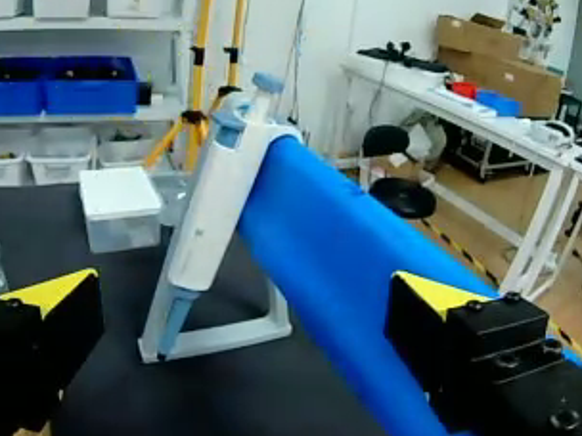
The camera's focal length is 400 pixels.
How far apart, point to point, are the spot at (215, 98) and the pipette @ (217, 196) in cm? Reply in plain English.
It's about 203 centimeters.

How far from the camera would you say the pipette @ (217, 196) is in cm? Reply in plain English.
About 23 centimeters from the camera.

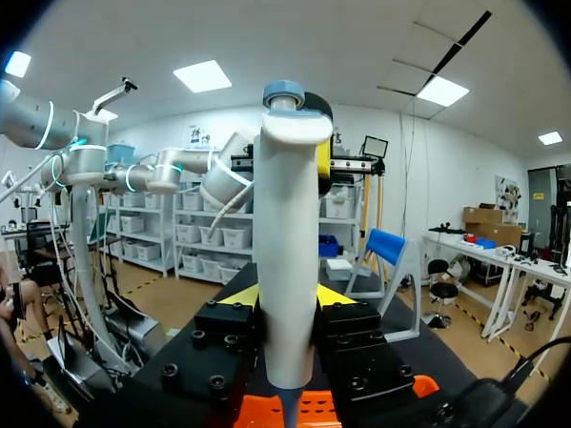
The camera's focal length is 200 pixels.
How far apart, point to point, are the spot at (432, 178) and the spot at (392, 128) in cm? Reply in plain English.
It's about 102 centimeters.

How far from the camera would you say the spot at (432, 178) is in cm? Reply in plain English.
About 251 centimeters from the camera.

